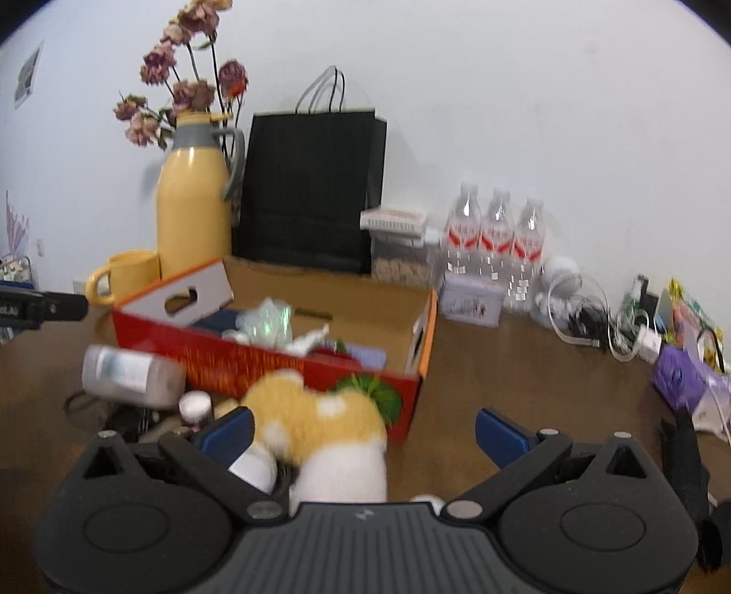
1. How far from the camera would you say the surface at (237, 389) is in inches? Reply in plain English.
The camera sees the surface at (237, 389) at a depth of 11.1 in.
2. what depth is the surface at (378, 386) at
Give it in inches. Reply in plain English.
Measured from the camera, the surface at (378, 386) is 9.7 in away.
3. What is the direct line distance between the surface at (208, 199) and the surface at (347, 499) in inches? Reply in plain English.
The vector from the surface at (208, 199) to the surface at (347, 499) has a length of 19.6 in.
